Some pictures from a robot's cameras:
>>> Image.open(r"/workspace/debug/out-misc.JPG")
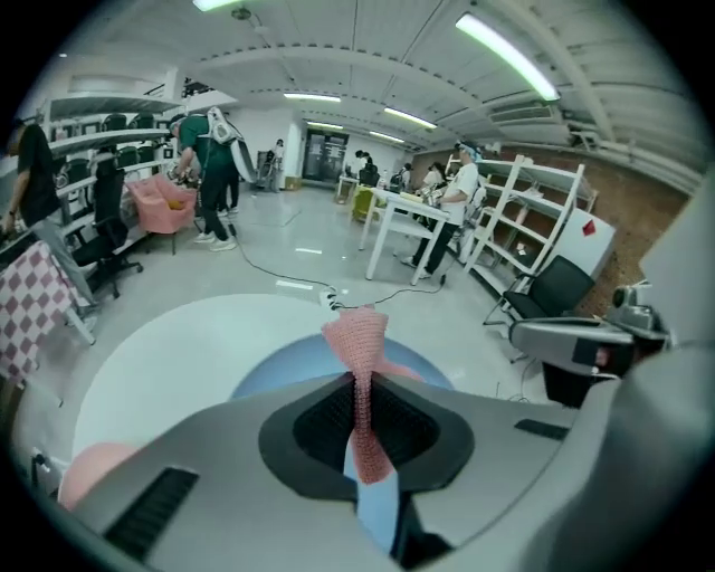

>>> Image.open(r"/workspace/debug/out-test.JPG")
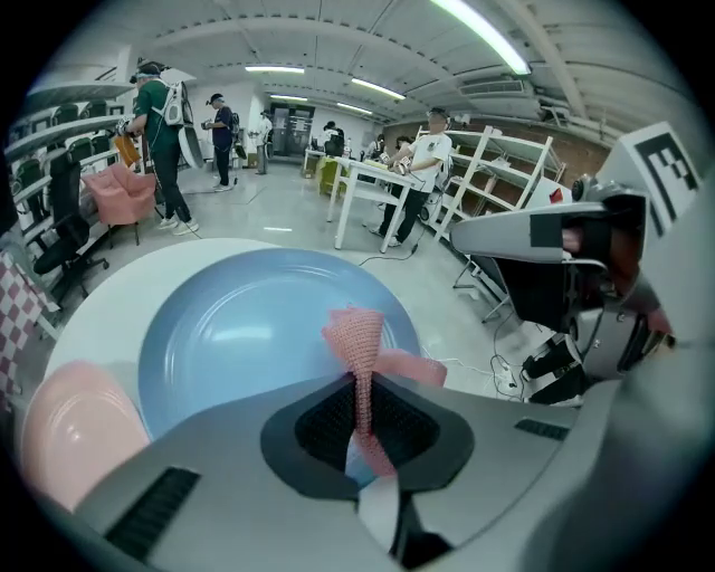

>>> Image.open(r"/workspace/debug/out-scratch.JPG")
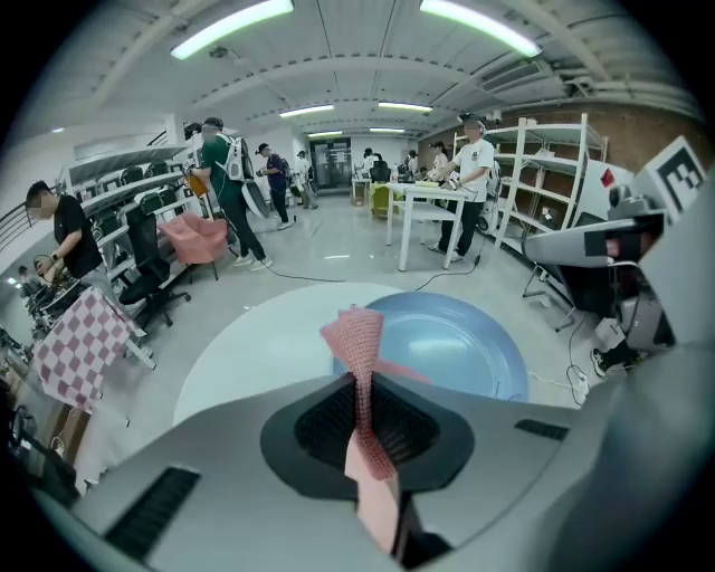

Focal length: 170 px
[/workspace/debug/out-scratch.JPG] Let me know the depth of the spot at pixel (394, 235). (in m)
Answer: about 2.52 m
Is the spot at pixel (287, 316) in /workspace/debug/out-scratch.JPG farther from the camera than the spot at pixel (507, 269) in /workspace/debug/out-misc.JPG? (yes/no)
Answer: no
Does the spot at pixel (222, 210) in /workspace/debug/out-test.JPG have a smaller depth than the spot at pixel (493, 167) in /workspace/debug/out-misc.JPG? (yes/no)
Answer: yes
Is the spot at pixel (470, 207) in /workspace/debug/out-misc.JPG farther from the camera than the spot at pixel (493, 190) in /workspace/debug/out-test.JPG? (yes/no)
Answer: no
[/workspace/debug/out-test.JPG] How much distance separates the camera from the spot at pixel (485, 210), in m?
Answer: about 2.23 m
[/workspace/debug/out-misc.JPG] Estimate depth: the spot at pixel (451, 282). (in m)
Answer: about 2.09 m
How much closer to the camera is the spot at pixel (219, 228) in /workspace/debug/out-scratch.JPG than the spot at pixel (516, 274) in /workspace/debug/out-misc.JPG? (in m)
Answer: 0.33 m
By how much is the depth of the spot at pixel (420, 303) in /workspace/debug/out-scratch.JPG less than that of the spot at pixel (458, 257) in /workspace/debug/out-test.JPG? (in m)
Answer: 2.13 m
